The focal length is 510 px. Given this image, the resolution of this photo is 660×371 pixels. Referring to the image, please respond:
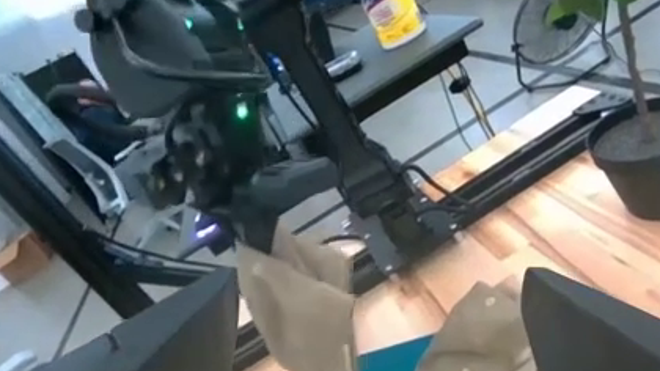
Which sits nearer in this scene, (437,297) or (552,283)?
(552,283)

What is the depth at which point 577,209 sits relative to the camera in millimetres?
647

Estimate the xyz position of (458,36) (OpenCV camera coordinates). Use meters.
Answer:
(0.264, -0.305, 1.049)

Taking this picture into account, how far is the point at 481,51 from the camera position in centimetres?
398.4

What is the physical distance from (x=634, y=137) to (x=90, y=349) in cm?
61.9

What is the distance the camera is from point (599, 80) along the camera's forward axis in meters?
2.74

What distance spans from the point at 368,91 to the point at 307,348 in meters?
0.72

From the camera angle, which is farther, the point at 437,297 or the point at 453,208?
the point at 453,208

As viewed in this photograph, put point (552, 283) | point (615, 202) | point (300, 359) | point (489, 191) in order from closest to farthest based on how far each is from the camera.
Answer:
point (552, 283)
point (300, 359)
point (615, 202)
point (489, 191)

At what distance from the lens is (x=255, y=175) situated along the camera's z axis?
341 millimetres

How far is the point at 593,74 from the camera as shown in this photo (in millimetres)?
2826

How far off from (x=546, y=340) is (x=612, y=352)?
1.9 cm

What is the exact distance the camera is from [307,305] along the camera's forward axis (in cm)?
38.4

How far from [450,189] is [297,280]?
0.50m

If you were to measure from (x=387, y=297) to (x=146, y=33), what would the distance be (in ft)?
1.66

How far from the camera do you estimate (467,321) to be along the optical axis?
1.386 ft

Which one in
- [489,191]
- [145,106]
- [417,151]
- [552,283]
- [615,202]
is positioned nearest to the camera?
[552,283]

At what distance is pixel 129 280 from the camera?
66.2cm

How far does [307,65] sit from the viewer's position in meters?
0.62

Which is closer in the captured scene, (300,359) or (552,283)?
(552,283)

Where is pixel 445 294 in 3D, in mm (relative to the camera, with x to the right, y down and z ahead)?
(149, 141, 645)

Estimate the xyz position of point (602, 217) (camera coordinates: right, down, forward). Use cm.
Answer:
(33.4, 4.0, 61.2)

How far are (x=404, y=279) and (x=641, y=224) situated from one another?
30.4 cm
